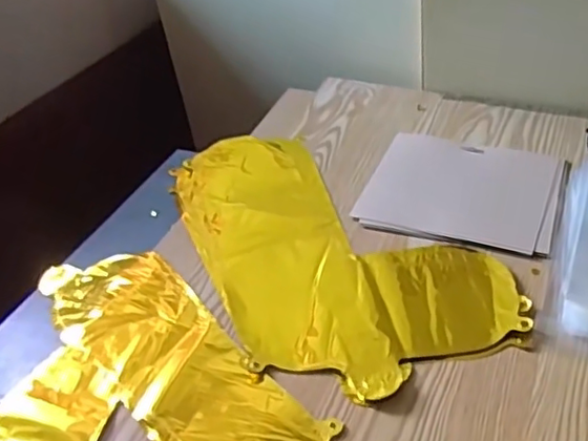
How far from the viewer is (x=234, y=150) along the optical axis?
2.816 feet

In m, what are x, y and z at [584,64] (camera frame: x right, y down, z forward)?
(0.363, -0.195, 0.818)

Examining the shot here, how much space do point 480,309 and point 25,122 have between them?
0.88m

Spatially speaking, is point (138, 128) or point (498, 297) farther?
point (138, 128)

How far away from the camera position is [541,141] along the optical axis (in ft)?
2.61

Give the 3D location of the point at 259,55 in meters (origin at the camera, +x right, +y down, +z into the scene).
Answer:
(-0.065, -0.317, 1.278)

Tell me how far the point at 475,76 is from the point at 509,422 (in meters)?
0.51

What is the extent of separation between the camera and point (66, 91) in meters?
1.23

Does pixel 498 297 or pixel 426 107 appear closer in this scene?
pixel 498 297

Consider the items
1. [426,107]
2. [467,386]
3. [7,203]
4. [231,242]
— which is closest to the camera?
[467,386]

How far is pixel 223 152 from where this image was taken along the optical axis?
85.6 cm

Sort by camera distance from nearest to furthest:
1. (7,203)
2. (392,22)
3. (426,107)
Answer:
(426,107), (7,203), (392,22)

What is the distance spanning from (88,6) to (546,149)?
853mm

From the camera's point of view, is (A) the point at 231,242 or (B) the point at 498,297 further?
(A) the point at 231,242

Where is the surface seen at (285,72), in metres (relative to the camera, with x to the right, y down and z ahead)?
(-0.017, -0.289, 1.306)

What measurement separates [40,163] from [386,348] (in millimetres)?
844

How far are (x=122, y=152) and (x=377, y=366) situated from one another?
93.3 centimetres

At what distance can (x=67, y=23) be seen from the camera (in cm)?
118.8

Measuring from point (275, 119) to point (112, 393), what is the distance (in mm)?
448

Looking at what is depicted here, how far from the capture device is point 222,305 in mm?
650

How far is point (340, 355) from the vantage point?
0.58 metres

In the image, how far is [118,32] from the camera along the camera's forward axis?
4.230 ft

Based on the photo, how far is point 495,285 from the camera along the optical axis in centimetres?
61.3
